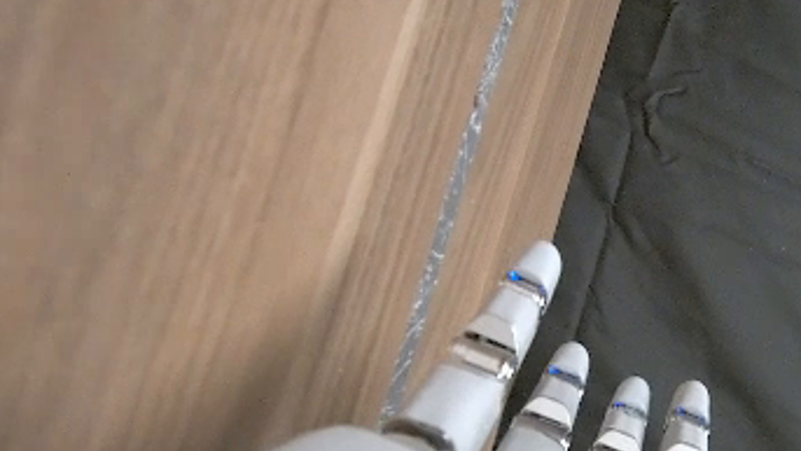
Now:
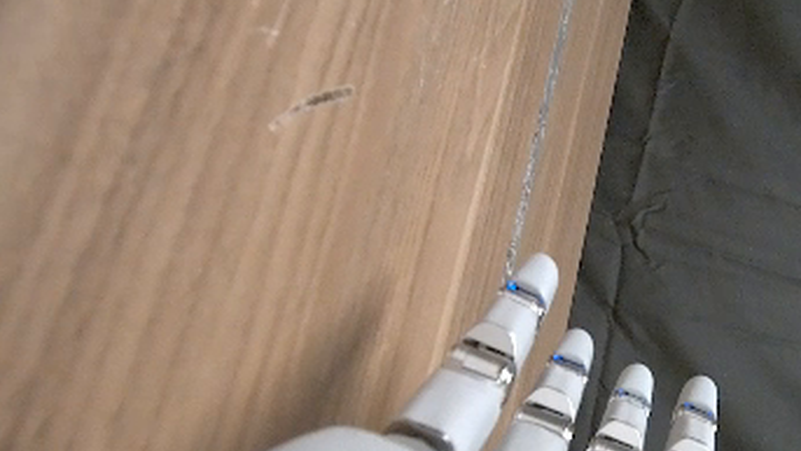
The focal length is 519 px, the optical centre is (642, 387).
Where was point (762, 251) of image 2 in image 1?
[791, 160]
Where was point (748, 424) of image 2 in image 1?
[752, 360]
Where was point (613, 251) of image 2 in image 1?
[619, 136]
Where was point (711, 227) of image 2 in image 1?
[736, 125]
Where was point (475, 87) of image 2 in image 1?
out of view
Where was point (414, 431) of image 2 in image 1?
on the gripper
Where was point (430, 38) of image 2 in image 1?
out of view
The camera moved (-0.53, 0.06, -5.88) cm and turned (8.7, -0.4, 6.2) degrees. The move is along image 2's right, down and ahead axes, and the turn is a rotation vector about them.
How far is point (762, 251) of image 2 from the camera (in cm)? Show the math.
Same point in image 1: (791, 160)
Lens distortion: small, but non-square pixels can throw off triangulation
Depth by eye ≈ 68.0 cm
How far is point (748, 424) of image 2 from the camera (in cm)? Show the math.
Same point in image 1: (752, 360)
Lens distortion: small
Corrected for the turn = (752, 360) rotated by (-8.7, 0.4, -6.2) degrees = (757, 427)
Shift in x = 757 − 748 = 9 px, too small to triangulate
Depth by eye ≈ 61.5 cm
